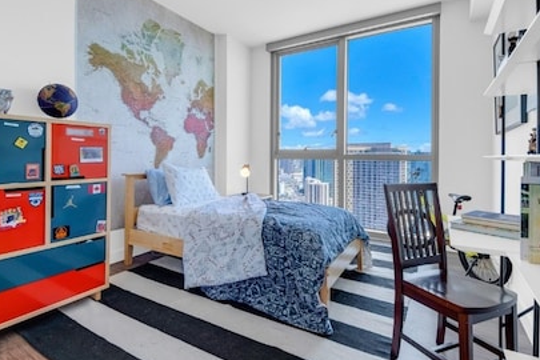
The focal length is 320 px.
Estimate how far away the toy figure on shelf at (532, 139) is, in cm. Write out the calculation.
Edges: (533, 128), (531, 154)
Actual span: about 13.6 cm
Span in the image = sqrt((533 - 531)^2 + (154 - 128)^2) = 26 px
Depth = focal length * actual span / span in the image = 320 * 13.6 / 26 = 167.4 cm
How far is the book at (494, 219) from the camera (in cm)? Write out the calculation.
Edges: (460, 216), (520, 223)
Actual span: about 28.8 cm
Span in the image = sqrt((520 - 460)^2 + (223 - 216)^2) = 60 px
Depth = focal length * actual span / span in the image = 320 * 28.8 / 60 = 153.6 cm
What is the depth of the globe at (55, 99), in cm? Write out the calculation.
Edges: (36, 101), (78, 101)
Actual span: about 29.8 cm
Span in the image = 78 - 36 = 42 px
Depth = focal length * actual span / span in the image = 320 * 29.8 / 42 = 227.0 cm
